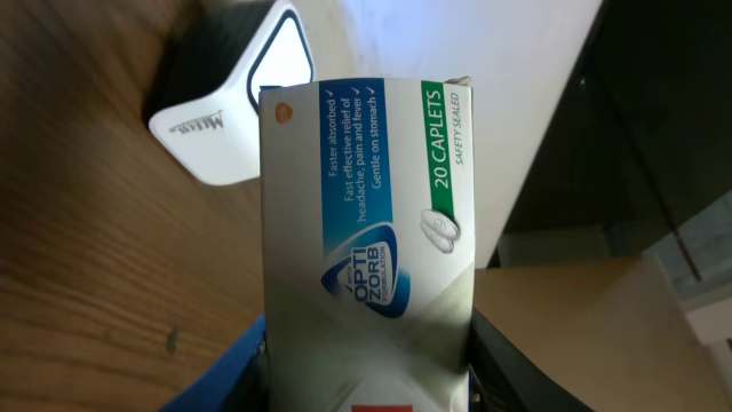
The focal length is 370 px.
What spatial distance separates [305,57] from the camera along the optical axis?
0.989 feet

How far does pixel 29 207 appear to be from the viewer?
15.6 centimetres

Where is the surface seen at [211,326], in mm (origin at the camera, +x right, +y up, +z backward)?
(-117, -94, -285)

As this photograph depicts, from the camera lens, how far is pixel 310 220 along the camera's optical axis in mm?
81

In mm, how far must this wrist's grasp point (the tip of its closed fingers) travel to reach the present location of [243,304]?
276

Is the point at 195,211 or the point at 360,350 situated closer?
the point at 360,350

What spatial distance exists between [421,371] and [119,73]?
236 mm

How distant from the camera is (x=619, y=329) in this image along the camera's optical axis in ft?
2.578

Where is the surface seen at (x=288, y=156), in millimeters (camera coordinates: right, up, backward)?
(-17, 11, -84)

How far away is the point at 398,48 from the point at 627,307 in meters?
0.805

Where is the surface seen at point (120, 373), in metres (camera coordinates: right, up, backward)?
(-0.128, -0.089, -0.194)

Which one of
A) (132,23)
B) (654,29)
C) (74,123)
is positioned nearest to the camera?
(74,123)

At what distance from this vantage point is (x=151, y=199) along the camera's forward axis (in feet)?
0.765

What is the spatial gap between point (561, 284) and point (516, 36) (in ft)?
2.269

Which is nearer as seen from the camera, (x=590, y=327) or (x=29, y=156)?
(x=29, y=156)

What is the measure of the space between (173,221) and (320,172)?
8.21 inches

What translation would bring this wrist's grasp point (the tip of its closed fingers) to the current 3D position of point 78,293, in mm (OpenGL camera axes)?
(-135, -8, -80)

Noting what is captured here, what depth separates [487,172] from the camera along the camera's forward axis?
0.570 meters

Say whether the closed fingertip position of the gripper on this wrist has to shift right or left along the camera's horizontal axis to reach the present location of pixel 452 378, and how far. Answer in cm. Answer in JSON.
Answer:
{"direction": "right", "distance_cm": 2.0}

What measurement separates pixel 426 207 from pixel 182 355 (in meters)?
0.236

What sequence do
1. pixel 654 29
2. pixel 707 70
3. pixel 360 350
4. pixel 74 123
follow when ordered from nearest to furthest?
pixel 360 350, pixel 74 123, pixel 654 29, pixel 707 70

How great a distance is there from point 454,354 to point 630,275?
1.000 metres

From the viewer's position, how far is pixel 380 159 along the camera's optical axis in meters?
0.083

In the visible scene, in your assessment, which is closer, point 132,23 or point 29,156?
point 29,156

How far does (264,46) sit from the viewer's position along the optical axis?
0.249 meters

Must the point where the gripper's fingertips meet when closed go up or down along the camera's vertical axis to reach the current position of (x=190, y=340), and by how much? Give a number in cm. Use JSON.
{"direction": "down", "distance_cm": 6.0}

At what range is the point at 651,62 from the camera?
446mm
